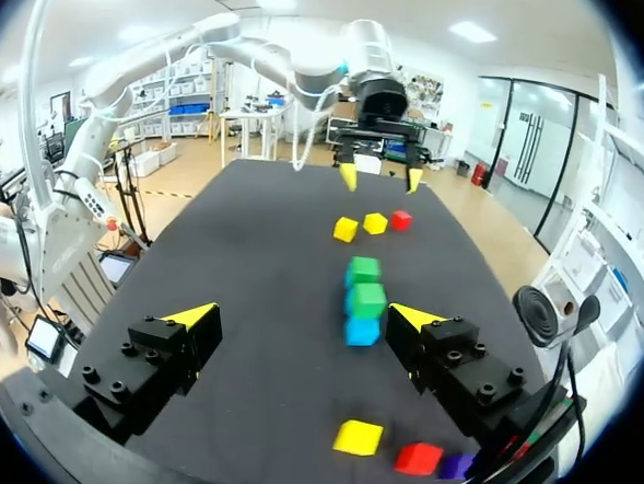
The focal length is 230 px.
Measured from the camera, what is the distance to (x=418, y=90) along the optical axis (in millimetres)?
3531

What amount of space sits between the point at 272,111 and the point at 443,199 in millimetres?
2388

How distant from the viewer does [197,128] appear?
3.61 meters

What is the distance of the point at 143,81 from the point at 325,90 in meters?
5.29

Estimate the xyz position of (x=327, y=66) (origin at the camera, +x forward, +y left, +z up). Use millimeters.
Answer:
(327, -14, 313)

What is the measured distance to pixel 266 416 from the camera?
6.79 inches

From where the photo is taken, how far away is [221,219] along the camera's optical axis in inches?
16.60

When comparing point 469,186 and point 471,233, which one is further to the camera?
point 469,186

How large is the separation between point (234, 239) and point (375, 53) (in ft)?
1.38

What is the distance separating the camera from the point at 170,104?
329.9 centimetres

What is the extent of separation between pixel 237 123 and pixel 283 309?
4058mm

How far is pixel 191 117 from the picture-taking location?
3.48m

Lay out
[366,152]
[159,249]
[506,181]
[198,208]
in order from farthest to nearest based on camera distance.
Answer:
1. [506,181]
2. [366,152]
3. [198,208]
4. [159,249]

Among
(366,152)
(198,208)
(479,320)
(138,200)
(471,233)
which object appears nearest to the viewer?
(479,320)

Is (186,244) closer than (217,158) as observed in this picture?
Yes

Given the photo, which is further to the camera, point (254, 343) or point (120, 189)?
point (120, 189)

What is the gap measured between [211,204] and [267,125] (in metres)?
2.24

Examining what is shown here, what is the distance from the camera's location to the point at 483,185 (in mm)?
3655

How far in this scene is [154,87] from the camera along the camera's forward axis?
292.4 cm

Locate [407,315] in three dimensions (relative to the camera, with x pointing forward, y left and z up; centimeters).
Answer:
(8.9, -3.6, -3.1)

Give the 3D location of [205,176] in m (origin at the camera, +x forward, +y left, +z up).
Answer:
(2.298, 1.319, 0.722)

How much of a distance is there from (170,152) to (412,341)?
11.443 ft

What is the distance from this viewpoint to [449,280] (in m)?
0.37
